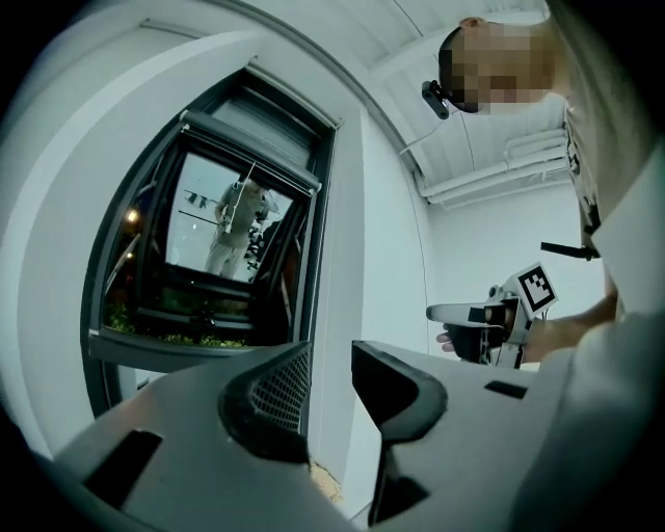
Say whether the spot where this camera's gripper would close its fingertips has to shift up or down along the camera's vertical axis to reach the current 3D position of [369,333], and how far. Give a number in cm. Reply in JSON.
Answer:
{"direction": "down", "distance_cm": 17.1}

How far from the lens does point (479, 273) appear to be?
1.294 m

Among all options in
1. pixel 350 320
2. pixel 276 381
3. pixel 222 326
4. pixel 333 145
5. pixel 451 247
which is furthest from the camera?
pixel 451 247

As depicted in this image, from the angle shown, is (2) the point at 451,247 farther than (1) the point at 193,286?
Yes

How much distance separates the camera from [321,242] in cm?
71.6

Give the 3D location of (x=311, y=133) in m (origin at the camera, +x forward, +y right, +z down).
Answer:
(1.040, -0.176, -1.061)

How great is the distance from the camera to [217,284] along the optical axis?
3.179ft

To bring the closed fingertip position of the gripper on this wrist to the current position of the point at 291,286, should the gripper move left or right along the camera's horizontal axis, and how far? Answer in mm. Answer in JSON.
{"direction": "left", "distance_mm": 202}

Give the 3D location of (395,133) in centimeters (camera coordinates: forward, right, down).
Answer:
(118.6, 59.7, -126.5)

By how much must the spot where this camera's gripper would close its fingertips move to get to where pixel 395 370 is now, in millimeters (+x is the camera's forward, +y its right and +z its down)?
(-43, 23, -1)

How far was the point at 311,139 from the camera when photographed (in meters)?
1.093

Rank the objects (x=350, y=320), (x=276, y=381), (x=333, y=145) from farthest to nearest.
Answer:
1. (x=333, y=145)
2. (x=350, y=320)
3. (x=276, y=381)

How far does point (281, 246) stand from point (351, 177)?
538 mm

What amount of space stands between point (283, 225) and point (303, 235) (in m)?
0.311

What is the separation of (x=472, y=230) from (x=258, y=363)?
2183mm

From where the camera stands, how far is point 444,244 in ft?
5.401

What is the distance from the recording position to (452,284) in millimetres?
1468

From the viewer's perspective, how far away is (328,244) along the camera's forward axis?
697 millimetres

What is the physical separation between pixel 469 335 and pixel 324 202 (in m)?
0.768

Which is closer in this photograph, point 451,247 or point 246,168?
point 246,168

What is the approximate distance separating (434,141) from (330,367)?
2.045 m

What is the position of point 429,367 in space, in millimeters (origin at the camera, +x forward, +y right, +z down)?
(63, 48, 51)

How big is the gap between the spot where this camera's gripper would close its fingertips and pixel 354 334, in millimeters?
410

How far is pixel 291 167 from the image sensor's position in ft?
2.236

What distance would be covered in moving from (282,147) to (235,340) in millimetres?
1341

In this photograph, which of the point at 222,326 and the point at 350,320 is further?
the point at 222,326

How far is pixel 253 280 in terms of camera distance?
45.67 inches
